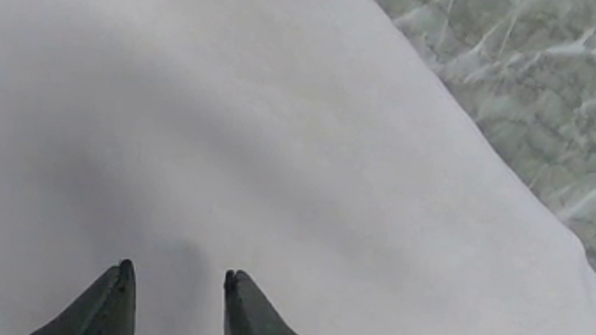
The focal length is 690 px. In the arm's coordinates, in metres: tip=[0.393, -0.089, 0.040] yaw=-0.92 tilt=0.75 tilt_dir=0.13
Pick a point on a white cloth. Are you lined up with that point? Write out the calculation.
White cloth: pixel (41, 39)
Spot straight below the gripper: (137, 248)
Offset right in the image ≈ -0.022 m
Offset up in the image ≈ 0.051 m
Image right, in the arm's axes = (cos(yaw), sin(yaw)) = (cos(-0.92), sin(-0.92)) = (0.606, -0.796)
Image up, in the arm's axes = (-sin(yaw), cos(yaw)) = (0.796, 0.606)
Move = offset right × image right + offset up × image up = -0.022 × (0.606, -0.796) + 0.051 × (0.796, 0.606) = (0.027, 0.048) m
Goal = tip + move = (0.393, -0.089) + (0.027, 0.048) = (0.420, -0.041) m
Length of the move = √(0.027² + 0.048²) = 0.055 m
Lined up (within 0.02 m)? 0.055 ≥ 0.02, so no
